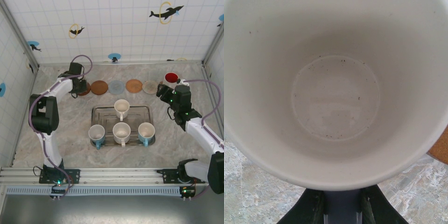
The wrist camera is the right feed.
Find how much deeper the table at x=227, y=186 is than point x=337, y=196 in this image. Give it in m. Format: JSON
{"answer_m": 0.081}
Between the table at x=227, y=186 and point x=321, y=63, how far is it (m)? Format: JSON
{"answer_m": 0.131}
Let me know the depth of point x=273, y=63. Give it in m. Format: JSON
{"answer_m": 0.101}
